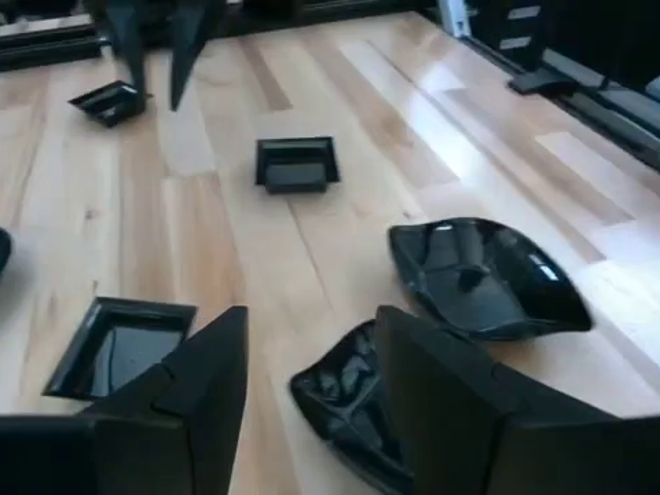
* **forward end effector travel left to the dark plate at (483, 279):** 12.6 cm
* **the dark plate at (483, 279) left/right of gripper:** right
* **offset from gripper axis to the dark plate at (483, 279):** right 10.4 cm / down 4.1 cm
